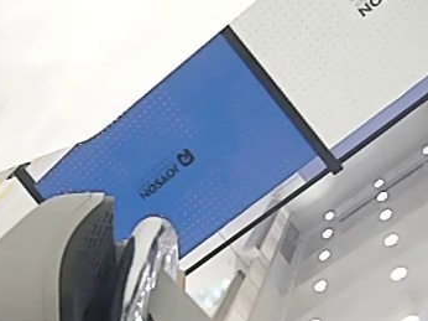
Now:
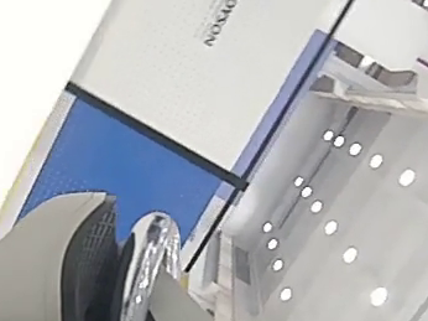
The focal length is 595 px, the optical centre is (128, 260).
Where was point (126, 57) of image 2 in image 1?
[280, 3]
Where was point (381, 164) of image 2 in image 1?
out of view
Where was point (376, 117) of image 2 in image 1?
out of view
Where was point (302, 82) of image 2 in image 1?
out of view
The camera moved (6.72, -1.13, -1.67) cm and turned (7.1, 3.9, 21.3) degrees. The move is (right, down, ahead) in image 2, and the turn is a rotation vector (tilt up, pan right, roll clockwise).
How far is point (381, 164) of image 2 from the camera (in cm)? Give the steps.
In image 1: out of view, so can't triangulate
Depth by eye ≈ 1187.5 cm
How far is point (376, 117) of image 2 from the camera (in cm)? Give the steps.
In image 1: out of view, so can't triangulate
Depth by eye ≈ 1203.0 cm
